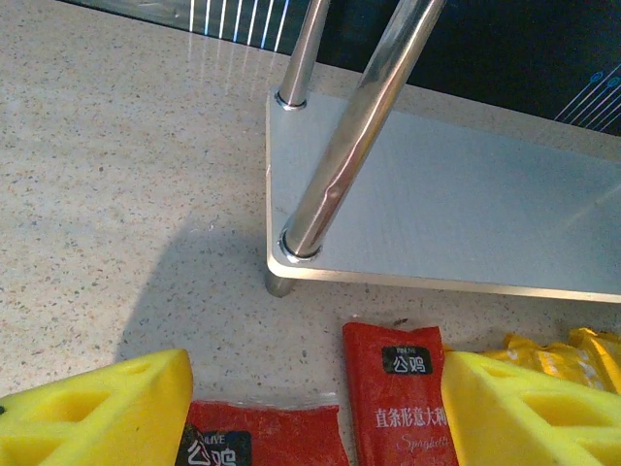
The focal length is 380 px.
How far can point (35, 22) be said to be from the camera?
0.40 m

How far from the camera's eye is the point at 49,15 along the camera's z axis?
0.41 metres

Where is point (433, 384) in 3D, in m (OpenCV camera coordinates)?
(0.090, 0.112, 0.276)

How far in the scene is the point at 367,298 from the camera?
0.34 metres

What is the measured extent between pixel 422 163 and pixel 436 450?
0.24 metres

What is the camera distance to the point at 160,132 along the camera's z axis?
14.52 inches

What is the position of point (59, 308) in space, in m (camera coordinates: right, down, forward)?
(-0.171, 0.052, 0.255)

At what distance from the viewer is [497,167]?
396 millimetres

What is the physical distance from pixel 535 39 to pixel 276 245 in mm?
526

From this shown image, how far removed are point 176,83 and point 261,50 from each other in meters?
0.14

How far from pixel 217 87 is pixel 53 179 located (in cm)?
20.3

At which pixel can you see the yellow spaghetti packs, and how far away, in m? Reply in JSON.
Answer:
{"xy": [552, 354], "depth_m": 0.327}

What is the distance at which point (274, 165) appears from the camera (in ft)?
0.98

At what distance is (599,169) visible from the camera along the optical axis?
1.523 ft

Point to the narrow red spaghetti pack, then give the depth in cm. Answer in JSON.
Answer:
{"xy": [398, 397], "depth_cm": 26.3}

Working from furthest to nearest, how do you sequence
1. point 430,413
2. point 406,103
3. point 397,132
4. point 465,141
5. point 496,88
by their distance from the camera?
point 496,88
point 406,103
point 465,141
point 397,132
point 430,413

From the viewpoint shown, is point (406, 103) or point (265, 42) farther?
point (406, 103)

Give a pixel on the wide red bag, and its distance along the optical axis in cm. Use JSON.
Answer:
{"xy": [257, 437], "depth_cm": 22.4}

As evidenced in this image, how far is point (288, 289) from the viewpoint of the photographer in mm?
307

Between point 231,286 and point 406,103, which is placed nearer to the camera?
point 231,286
